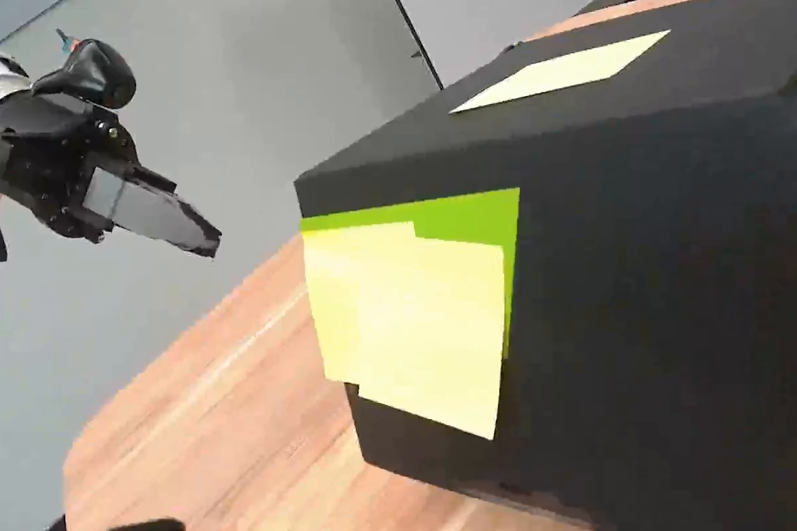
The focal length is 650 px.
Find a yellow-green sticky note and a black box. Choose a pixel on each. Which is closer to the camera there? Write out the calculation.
Yellow-green sticky note: pixel (430, 348), depth ≈ 27.0 cm
Black box: pixel (714, 196), depth ≈ 17.7 cm
Compare the depths: 17.7 < 27.0
Answer: black box
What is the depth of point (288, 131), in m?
2.03
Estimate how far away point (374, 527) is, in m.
0.39
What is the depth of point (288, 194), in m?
2.08
